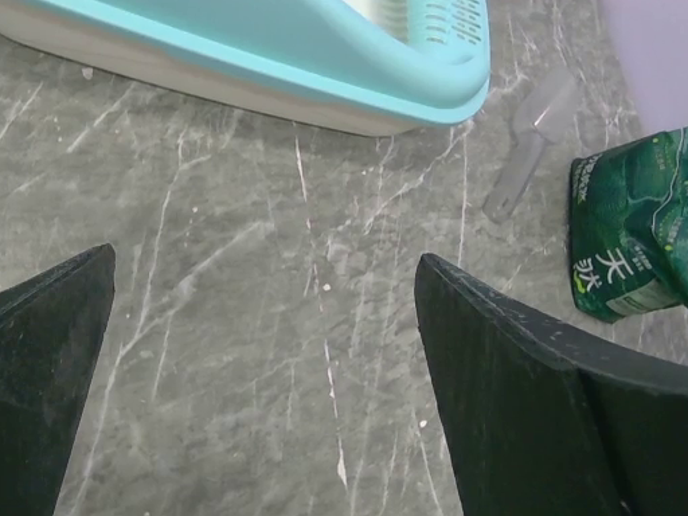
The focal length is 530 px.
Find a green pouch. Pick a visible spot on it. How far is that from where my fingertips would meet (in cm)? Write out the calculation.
Where the fingertips would meet: pixel (263, 262), depth: about 14.9 cm
Green pouch: pixel (642, 196), depth: about 53.6 cm
Forward = object depth - fingertip depth = 53.6 - 14.9 = 38.7 cm
Right of the fingertips: about 37.5 cm
Down from the fingertips: about -2.0 cm
Straight-line distance = sqrt(forward^2 + right^2 + down^2) = sqrt(38.7^2 + 37.5^2 + (-2.0)^2) = 53.9 cm
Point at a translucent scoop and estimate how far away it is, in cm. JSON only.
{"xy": [544, 114], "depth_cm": 64.9}
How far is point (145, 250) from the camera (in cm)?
38.6
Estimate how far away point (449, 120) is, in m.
0.440
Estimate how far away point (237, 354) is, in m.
0.392
